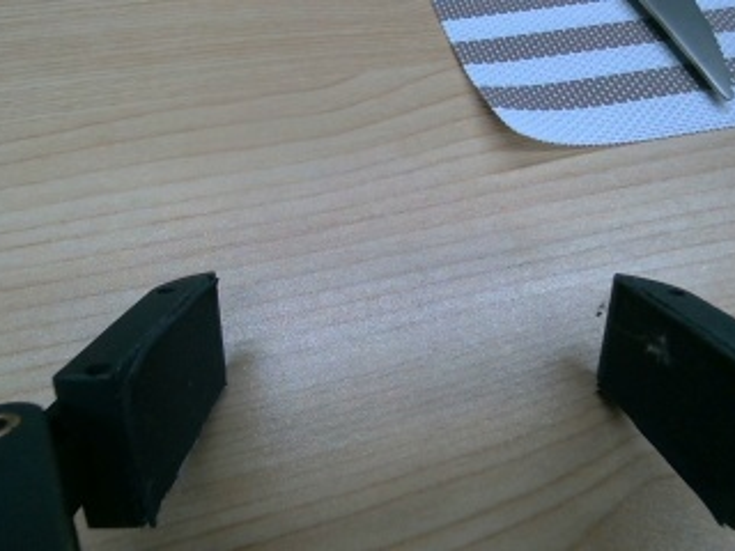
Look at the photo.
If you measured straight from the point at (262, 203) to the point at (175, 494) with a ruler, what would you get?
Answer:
Approx. 6.7 cm.
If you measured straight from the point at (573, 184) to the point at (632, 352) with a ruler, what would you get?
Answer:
Approx. 5.9 cm.
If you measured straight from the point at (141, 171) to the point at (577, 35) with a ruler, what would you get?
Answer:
Approx. 13.5 cm.
